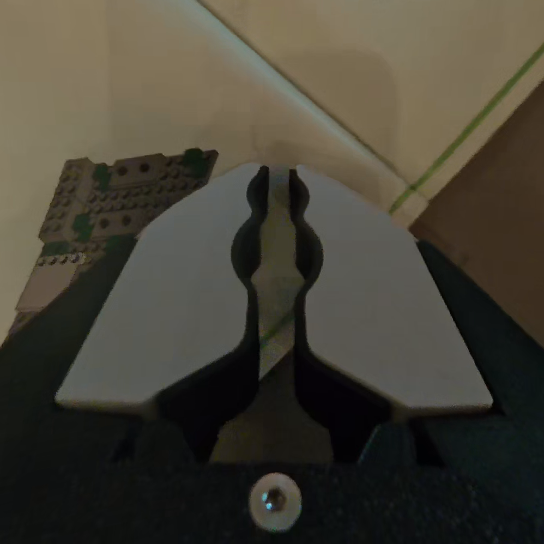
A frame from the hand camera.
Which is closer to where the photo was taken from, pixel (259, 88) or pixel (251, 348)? pixel (251, 348)
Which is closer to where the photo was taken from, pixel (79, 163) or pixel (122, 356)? pixel (122, 356)
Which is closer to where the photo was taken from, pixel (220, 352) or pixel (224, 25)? pixel (220, 352)
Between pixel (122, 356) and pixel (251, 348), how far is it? ~20 millimeters
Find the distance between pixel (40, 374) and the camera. ~71 millimeters
